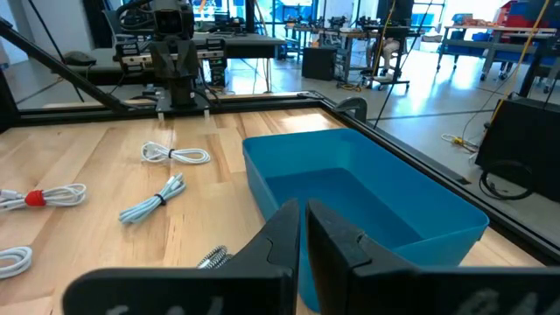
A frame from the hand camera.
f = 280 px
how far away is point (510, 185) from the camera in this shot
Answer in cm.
202.7 cm.
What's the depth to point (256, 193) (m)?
0.376 m.
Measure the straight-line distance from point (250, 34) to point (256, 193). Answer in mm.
1033 mm.
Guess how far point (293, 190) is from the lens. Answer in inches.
16.5 in.
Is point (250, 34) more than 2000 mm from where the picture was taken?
No.
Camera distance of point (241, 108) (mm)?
739 mm.
